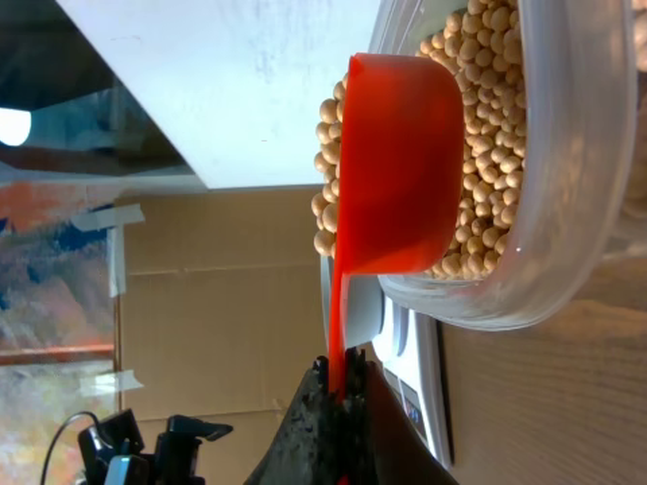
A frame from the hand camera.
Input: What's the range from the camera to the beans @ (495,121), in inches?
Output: Maybe 6.3 in.
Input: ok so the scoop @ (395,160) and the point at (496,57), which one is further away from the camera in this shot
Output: The point at (496,57) is further away.
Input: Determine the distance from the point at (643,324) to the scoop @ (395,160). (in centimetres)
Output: Best guess: 10.7 cm.
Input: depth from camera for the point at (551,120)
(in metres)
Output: It's 0.065 m away.
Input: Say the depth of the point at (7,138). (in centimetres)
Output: That's 121.7 cm.
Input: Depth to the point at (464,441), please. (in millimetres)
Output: Depth: 308 mm.
